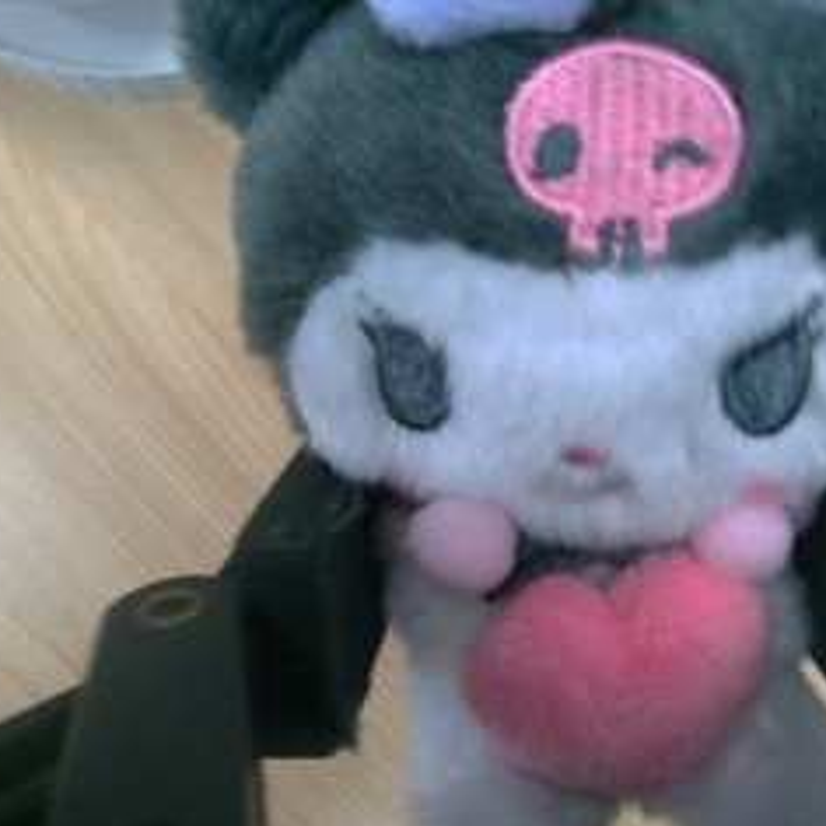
the pink stitched skull at pixel x=624, y=117 physical width	2 cm
true length of the puffy pink heart at pixel x=614, y=677	3 cm
the puffy pink heart at pixel x=614, y=677 real width	2 cm
the plush toy at pixel x=607, y=208 distance from the puffy pink heart at pixel x=614, y=677	5 cm
